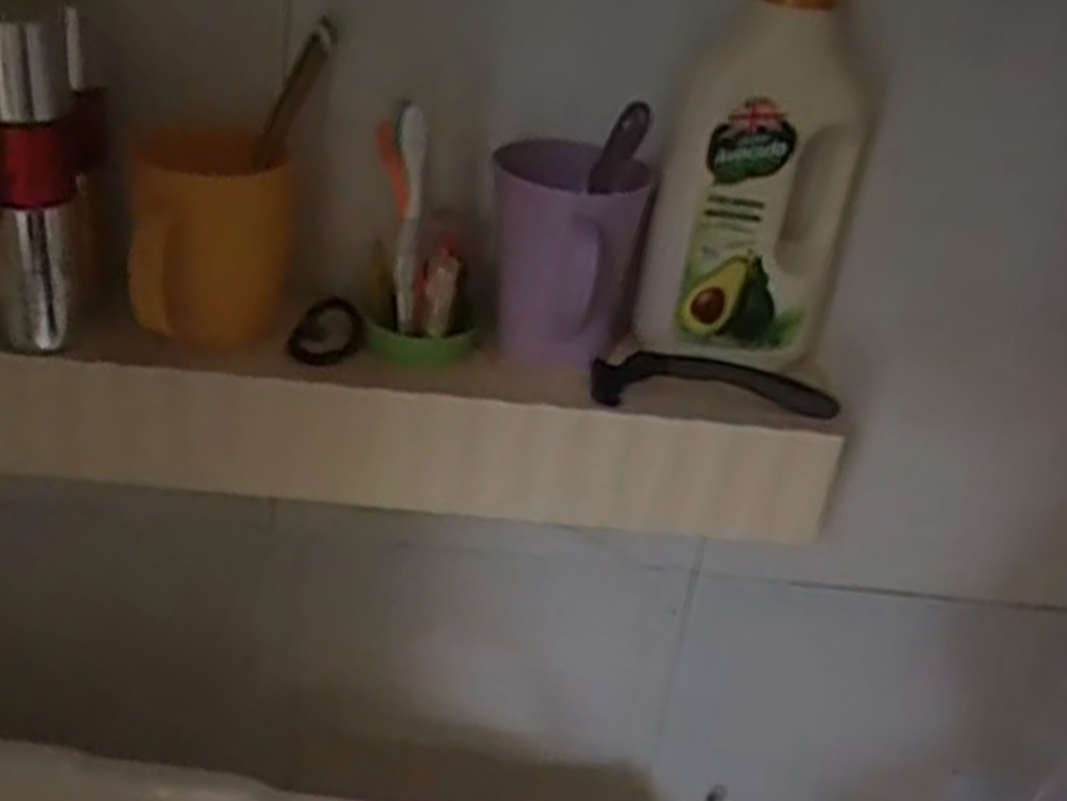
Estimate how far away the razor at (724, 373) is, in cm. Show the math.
Edge pixels: (590, 382), (835, 398)
Real size parallel to the image plane ~ 13.7 cm
Apparent size = sqrt((835 - 590)**2 + (398 - 382)**2) = 246 px
Focal length ~ 1100 px
Distance = focal length * real size / apparent size = 1100 * 13.7 / 246 = 61.3 cm
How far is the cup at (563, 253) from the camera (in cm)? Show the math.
Edge pixels: (576, 140), (576, 366)
Real size parallel to the image plane ~ 12.7 cm
Apparent size = 366 - 140 = 226 px
Distance = focal length * real size / apparent size = 1100 * 12.7 / 226 = 61.8 cm
